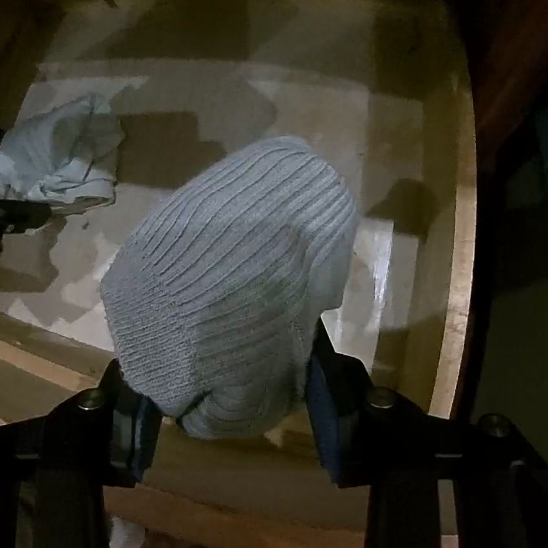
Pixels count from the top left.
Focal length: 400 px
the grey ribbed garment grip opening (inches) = 2.1
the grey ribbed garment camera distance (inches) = 3.5
